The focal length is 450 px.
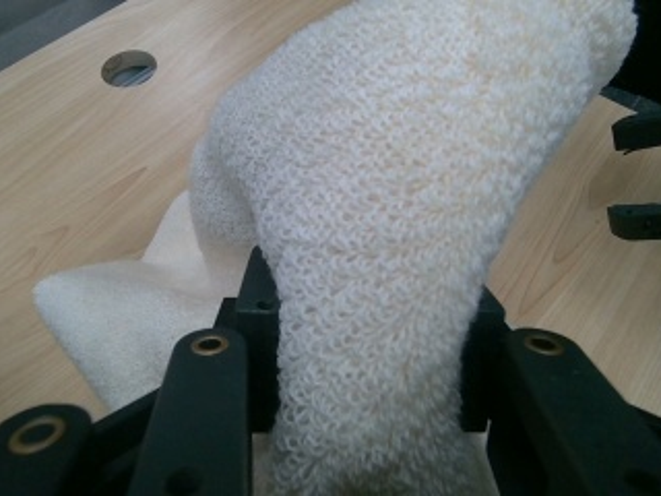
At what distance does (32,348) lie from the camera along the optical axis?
0.867 feet

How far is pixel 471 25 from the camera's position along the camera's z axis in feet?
0.249

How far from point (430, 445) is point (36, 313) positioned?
0.287 meters

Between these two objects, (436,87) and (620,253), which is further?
(620,253)

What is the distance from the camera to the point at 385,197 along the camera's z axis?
75 mm

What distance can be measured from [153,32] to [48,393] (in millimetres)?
333

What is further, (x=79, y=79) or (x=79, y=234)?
(x=79, y=79)

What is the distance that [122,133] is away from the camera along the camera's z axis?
1.152 feet

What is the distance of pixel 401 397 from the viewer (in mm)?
73

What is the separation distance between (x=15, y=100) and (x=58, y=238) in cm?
15.5

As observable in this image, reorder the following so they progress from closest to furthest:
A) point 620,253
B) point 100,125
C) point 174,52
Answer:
point 620,253 < point 100,125 < point 174,52

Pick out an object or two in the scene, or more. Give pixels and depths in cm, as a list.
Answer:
- towel (401, 176): 7.5 cm

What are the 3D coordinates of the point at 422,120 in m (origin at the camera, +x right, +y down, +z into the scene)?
(0.015, -0.021, 0.075)

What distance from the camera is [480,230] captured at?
76 mm

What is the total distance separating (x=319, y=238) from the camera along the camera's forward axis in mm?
77

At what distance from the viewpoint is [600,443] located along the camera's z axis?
55 millimetres

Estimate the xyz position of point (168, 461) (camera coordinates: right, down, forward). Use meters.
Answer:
(-0.018, 0.024, 0.050)

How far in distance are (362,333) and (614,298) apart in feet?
0.973
